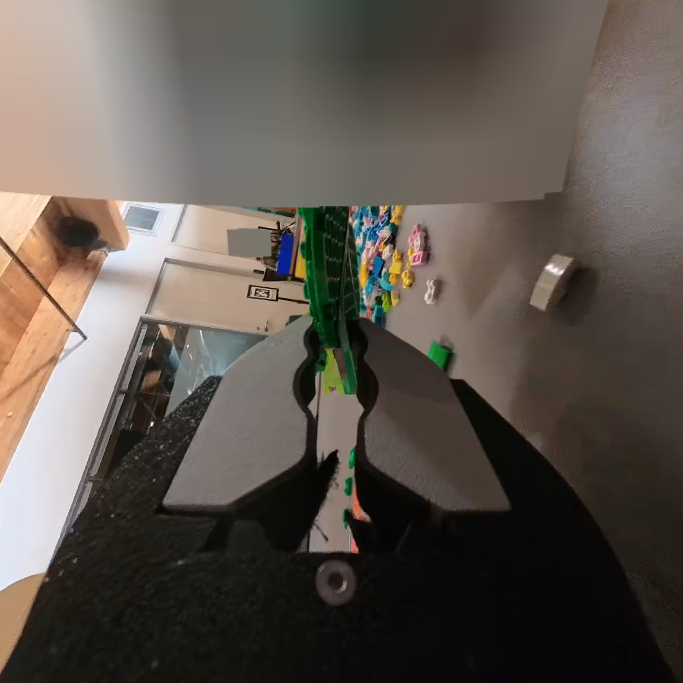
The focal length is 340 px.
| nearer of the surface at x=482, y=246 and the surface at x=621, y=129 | the surface at x=621, y=129 |
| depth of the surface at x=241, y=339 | 173.9 inches |
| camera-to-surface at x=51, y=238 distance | 151.9 inches |
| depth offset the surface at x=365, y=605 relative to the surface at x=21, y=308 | -138.0 inches |
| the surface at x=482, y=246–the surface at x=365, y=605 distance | 6.0 inches |
